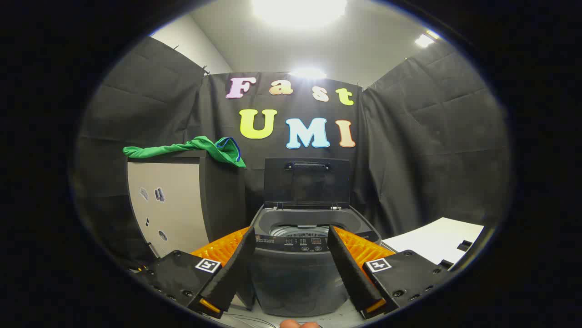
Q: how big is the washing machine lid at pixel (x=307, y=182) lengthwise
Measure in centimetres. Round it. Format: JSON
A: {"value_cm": 34}
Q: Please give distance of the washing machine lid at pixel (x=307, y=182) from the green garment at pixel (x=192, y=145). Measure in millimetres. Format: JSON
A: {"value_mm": 426}
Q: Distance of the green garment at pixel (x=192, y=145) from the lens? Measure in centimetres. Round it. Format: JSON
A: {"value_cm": 25}
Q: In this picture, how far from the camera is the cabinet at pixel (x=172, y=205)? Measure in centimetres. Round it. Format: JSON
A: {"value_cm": 26}
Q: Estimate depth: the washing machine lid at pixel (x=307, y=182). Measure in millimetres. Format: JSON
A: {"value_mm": 568}
